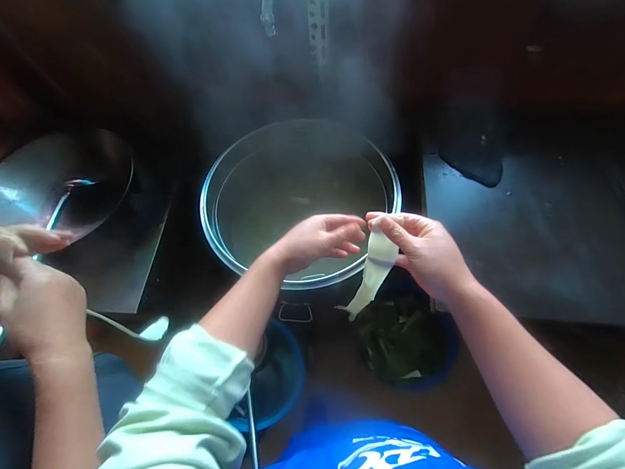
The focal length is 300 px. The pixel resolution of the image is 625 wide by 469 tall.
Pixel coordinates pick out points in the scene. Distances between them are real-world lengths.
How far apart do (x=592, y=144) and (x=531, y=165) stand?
15.5 cm

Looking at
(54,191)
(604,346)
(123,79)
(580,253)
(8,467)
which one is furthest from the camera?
(604,346)

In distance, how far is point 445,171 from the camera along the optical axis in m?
0.748

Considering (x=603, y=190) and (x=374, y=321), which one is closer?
(x=603, y=190)

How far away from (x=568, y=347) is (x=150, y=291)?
1428mm

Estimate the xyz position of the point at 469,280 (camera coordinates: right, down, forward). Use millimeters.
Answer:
(169, 49, 326)

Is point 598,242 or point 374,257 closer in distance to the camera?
point 374,257

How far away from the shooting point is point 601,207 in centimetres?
69.5

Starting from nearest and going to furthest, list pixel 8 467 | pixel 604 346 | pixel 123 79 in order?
pixel 8 467, pixel 123 79, pixel 604 346

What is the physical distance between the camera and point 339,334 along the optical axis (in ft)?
4.129

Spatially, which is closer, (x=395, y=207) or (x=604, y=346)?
(x=395, y=207)

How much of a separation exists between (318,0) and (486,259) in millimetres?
675

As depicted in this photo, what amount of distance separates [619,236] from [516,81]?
42.5 centimetres

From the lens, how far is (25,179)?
81.6 cm

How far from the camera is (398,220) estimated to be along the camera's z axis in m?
0.369

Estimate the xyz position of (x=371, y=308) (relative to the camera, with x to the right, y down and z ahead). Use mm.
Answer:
(234, 291, 1192)

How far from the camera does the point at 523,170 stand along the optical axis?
0.725 m

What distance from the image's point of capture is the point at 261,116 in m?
0.898

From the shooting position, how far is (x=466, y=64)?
0.708 metres

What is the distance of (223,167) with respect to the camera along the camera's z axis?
864 mm

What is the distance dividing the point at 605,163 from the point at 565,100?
17.9 cm

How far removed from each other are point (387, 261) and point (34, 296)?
0.413 metres

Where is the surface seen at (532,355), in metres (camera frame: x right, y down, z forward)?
(0.216, 0.119, 0.296)
